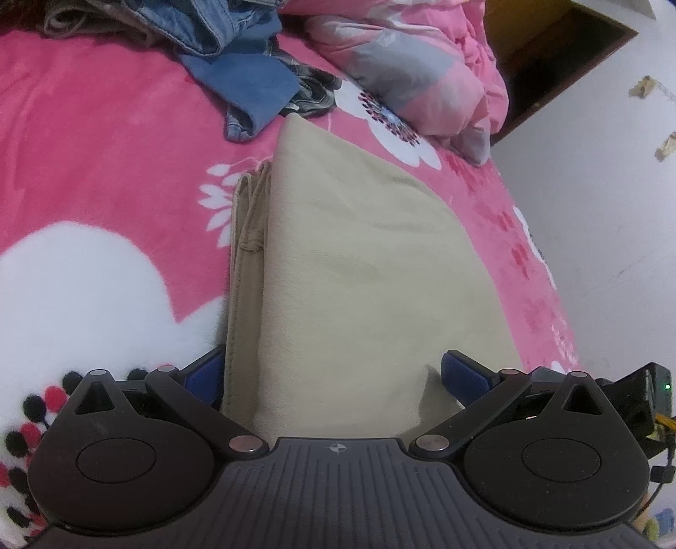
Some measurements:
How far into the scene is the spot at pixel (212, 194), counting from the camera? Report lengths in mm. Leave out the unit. 178
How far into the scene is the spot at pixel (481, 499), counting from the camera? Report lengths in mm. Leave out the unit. 44
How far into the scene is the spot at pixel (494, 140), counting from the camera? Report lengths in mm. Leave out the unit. 1900
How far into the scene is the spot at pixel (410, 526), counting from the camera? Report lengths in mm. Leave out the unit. 39
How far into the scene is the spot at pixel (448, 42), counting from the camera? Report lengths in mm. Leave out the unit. 528
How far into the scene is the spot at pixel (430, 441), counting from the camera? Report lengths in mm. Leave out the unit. 63
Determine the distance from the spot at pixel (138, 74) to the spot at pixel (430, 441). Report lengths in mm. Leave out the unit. 301
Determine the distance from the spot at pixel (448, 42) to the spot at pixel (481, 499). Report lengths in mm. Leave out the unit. 776
